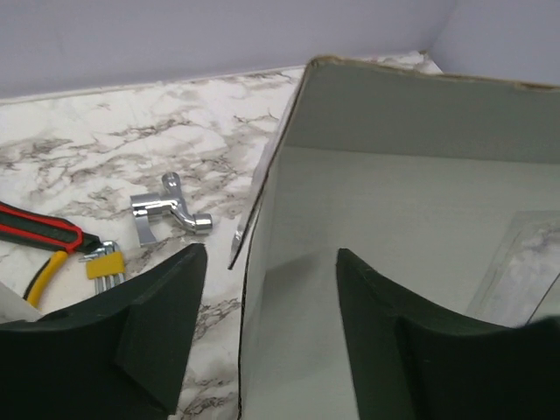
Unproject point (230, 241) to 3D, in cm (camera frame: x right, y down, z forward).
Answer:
(-5.8, 3.0, 38.7)

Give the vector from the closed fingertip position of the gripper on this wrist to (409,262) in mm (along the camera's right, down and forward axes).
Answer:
(72, 6, 28)

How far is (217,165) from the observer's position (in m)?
0.434

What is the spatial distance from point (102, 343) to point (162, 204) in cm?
31.1

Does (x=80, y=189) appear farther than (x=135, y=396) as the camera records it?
Yes

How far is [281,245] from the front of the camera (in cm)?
15.8

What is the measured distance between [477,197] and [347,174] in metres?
0.070

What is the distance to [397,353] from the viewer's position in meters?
0.071

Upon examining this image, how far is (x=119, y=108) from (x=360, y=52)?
43.8cm

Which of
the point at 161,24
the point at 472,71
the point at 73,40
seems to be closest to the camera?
the point at 73,40

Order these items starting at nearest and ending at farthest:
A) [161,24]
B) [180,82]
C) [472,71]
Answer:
[161,24]
[180,82]
[472,71]

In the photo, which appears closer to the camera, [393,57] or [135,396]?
[135,396]

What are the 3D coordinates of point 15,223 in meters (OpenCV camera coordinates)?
(-0.256, 0.009, 0.324)

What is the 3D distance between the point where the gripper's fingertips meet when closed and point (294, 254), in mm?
17

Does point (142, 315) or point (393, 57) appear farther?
point (393, 57)

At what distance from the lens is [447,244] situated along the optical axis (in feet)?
0.581

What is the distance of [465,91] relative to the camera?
10.9 centimetres

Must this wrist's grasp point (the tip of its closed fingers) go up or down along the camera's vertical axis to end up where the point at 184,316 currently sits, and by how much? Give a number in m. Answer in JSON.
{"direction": "down", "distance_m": 0.018}

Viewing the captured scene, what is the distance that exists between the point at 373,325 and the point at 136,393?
0.062 meters

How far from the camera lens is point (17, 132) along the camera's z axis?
0.390 metres

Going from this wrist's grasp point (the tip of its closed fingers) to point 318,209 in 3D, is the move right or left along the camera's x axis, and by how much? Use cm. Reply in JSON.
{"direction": "right", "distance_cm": 2.3}

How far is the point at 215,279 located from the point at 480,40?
64.6cm

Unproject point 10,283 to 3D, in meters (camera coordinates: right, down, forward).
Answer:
(-0.250, 0.064, 0.311)

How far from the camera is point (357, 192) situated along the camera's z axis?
15.3 centimetres

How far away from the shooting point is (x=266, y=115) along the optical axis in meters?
0.500

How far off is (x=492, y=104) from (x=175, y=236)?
0.324 m

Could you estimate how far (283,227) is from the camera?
154 millimetres
